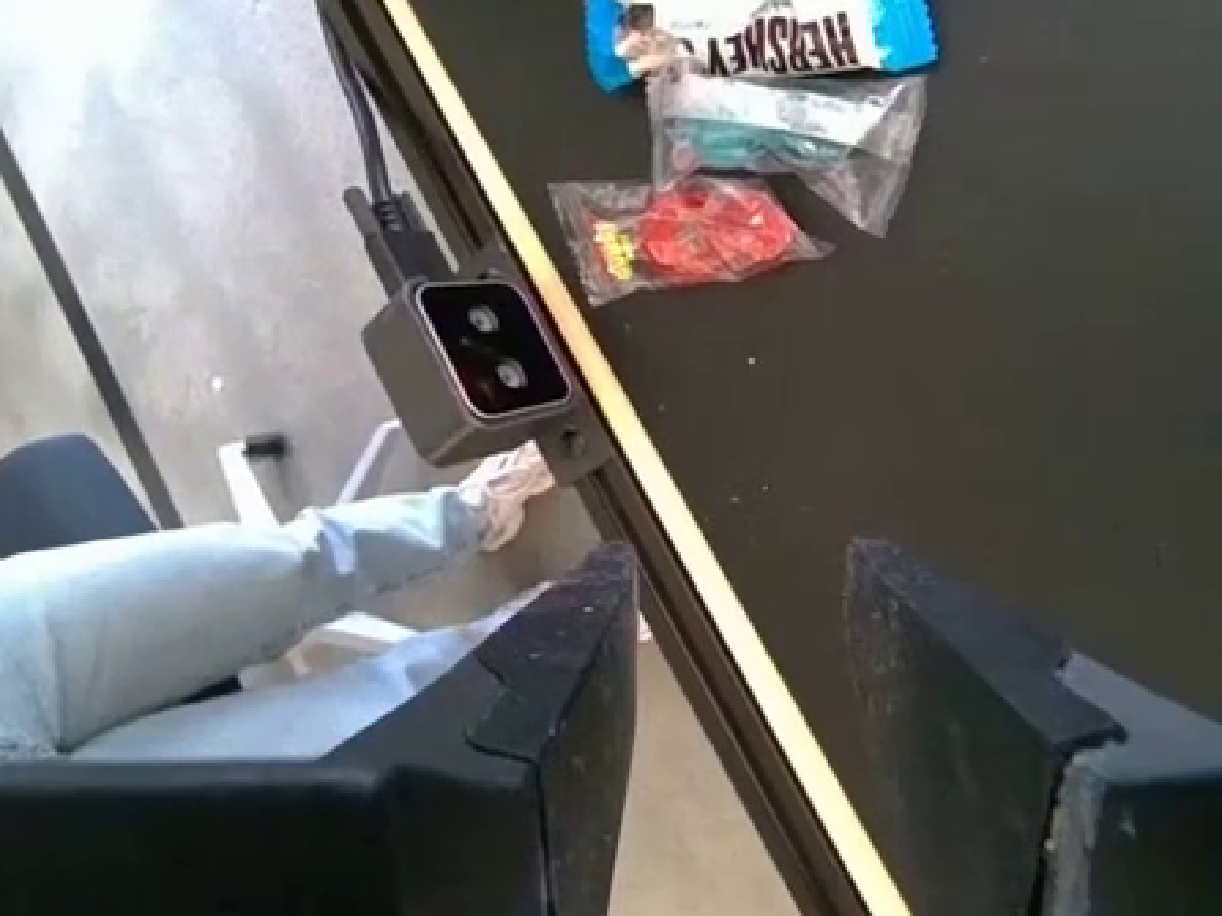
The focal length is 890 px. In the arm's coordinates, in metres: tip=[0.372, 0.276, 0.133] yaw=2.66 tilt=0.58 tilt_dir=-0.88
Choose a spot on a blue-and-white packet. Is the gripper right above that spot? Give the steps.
Blue-and-white packet: at (761, 23)
Where the gripper would land: (990, 438)
Gap right in the image ≈ -0.056 m
Gap up in the image ≈ 0.102 m
Image right, in the arm's axes = (cos(yaw), sin(yaw)) = (cos(2.66), sin(2.66)) = (-0.886, 0.463)
Image up, in the arm's axes = (-sin(yaw), cos(yaw)) = (-0.463, -0.886)
Move = gap right · image right + gap up · image up = -0.056 · (-0.886, 0.463) + 0.102 · (-0.463, -0.886) = (0.002, -0.116) m
Target = tip + move = (0.372, 0.276) + (0.002, -0.116) = (0.374, 0.160) m
Length of the move = √(0.002² + (-0.116)²) = 0.116 m
Lined up (within 0.02 m)? 0.116 ≥ 0.02, so no
